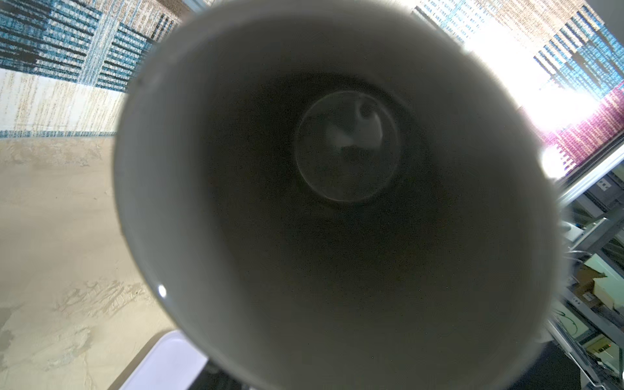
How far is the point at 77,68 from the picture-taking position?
432 mm

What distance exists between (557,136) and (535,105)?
99mm

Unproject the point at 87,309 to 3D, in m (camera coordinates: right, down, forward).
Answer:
(-0.281, 0.151, 0.290)

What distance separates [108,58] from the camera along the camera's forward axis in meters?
0.470

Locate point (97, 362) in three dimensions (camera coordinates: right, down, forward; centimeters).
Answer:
(-24.2, 19.6, 26.2)

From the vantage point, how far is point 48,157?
409 mm

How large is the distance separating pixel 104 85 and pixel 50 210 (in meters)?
0.300

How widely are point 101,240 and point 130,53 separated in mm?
401

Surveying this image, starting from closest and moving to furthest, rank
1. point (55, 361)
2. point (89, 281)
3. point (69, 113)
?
point (55, 361)
point (89, 281)
point (69, 113)

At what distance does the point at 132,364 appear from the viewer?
0.280 m

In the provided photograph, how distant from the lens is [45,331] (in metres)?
0.252

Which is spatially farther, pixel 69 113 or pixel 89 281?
pixel 69 113

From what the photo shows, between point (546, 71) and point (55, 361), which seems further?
point (546, 71)

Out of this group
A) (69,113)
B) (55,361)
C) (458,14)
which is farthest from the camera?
(458,14)

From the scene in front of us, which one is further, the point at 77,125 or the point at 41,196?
the point at 77,125

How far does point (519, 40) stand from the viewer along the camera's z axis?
53.0 cm

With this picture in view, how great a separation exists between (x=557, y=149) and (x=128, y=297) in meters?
1.009

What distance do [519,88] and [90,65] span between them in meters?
0.997

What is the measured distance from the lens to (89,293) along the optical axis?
0.304 metres

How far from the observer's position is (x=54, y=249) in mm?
313

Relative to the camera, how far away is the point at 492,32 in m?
0.534

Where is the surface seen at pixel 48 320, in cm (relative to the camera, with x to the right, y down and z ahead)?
(-29.9, 14.8, 26.0)

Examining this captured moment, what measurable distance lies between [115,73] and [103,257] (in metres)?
0.397
